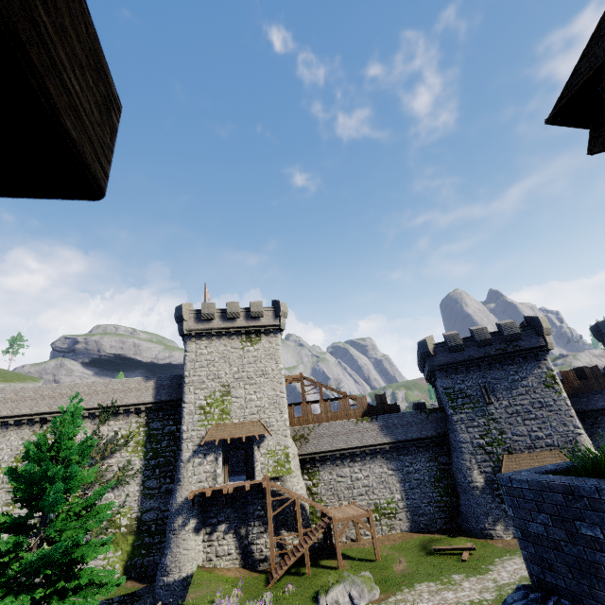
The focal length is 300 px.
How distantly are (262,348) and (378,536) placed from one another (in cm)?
2008

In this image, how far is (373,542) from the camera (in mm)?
22984

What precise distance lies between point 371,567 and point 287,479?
8.85m

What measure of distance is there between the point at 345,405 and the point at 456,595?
16.6 m

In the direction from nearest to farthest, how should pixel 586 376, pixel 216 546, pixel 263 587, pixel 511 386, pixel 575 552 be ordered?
pixel 575 552 < pixel 263 587 < pixel 216 546 < pixel 511 386 < pixel 586 376

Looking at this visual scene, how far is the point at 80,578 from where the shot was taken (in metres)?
10.3

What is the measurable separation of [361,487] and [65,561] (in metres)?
25.0

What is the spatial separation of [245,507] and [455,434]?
66.0ft

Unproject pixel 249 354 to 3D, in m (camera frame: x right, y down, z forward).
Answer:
(-5.55, 5.45, 31.42)

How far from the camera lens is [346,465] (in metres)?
29.9

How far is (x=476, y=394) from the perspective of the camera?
28797 mm

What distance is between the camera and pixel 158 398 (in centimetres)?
3038

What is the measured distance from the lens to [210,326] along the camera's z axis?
31.5 meters

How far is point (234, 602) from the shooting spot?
17391 mm

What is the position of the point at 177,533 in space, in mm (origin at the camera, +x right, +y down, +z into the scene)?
(-9866, 18206, 23828)

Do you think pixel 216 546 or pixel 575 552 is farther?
pixel 216 546

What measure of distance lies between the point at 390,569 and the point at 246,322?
76.8 feet

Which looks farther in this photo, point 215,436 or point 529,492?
point 215,436

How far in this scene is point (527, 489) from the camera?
5.91 m

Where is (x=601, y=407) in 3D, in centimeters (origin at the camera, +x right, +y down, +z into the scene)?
(2728, 961, 2758)

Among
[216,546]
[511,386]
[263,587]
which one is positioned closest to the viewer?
[263,587]

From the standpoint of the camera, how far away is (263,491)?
26.0 m

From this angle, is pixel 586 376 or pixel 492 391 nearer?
pixel 492 391
